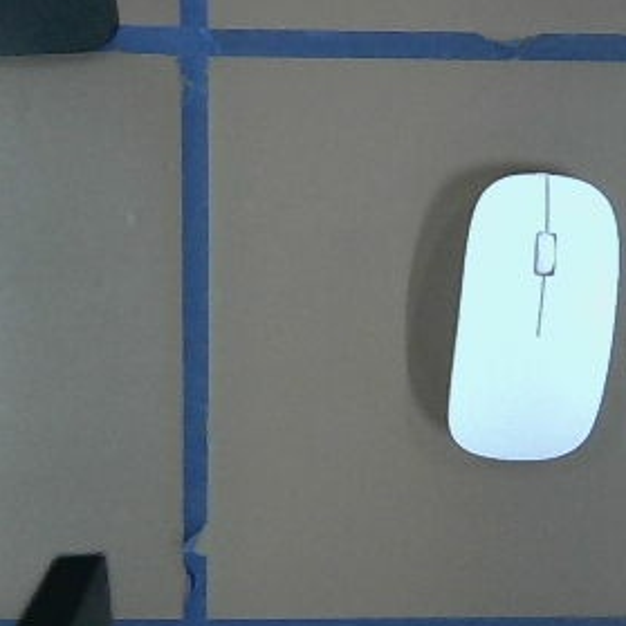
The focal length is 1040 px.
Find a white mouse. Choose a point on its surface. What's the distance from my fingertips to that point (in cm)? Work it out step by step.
Where the fingertips would meet: at (420, 573), depth: about 16.0 cm
White mouse: at (541, 259), depth: about 37.9 cm
Ahead = object depth - fingertip depth = 37.9 - 16.0 = 21.9 cm
Right of the fingertips: about 6.0 cm
Down from the fingertips: about -3.5 cm
Total distance = sqrt(ahead^2 + right^2 + down^2) = sqrt(21.9^2 + 6.0^2 + (-3.5)^2) = 23.0 cm
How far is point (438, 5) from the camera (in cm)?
37.7
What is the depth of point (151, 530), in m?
0.42
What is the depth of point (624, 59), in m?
0.38
